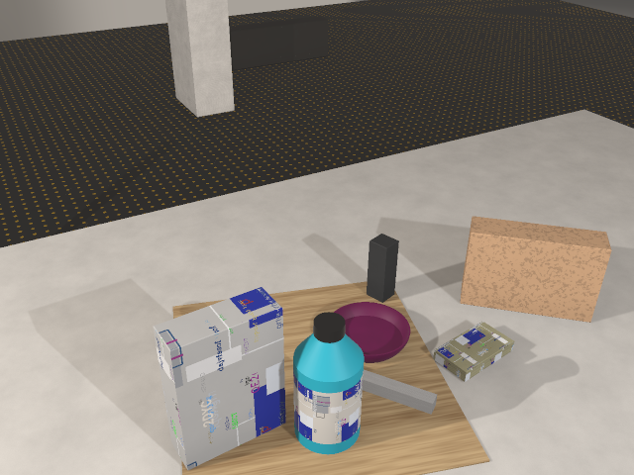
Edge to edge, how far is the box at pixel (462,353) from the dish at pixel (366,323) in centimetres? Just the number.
3.3

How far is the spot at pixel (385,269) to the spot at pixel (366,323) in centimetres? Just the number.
7.4

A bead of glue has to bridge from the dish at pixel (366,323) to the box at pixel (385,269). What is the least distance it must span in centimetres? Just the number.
2.7

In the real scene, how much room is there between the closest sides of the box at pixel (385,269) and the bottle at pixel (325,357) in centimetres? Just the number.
19.5

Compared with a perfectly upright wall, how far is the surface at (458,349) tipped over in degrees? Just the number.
90

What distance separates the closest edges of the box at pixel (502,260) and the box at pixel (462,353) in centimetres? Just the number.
5.2

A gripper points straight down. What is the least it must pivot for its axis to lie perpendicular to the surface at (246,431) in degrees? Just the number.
90

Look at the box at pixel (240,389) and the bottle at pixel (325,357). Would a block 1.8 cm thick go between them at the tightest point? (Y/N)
N

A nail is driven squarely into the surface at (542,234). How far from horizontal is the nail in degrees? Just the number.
90

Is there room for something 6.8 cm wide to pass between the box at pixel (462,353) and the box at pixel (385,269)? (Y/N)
Y

